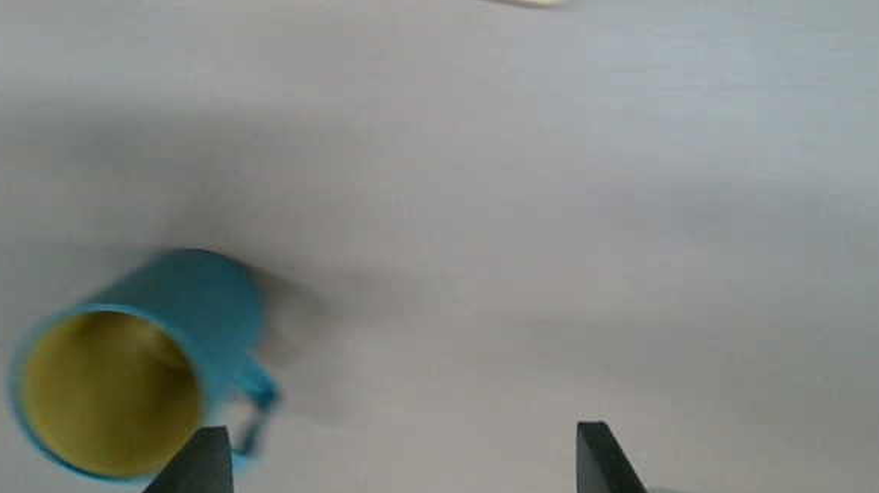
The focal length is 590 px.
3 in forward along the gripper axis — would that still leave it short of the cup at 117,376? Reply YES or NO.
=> YES
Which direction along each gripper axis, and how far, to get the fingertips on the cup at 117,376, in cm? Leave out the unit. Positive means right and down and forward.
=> (-15.2, 3.3, 12.7)
